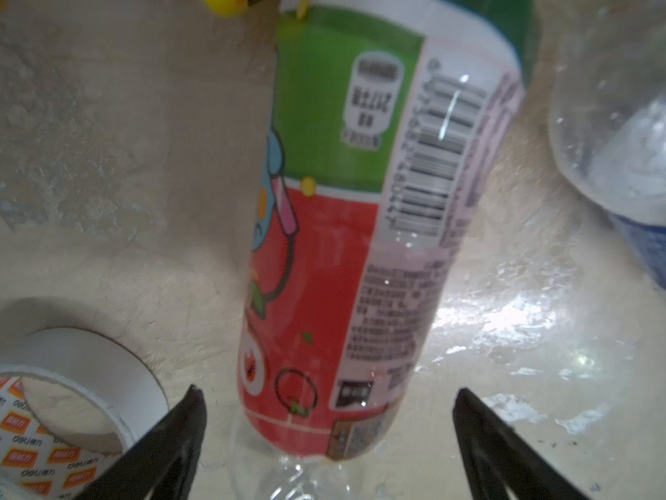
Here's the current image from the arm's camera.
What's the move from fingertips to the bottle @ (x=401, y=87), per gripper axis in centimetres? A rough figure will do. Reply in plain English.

1 cm to the right, 9 cm up and 1 cm back, relative to the hand.

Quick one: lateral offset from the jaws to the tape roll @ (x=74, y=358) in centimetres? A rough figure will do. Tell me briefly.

12 cm to the left.

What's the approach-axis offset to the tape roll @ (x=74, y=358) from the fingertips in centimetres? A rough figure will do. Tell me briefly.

Estimated 3 cm.

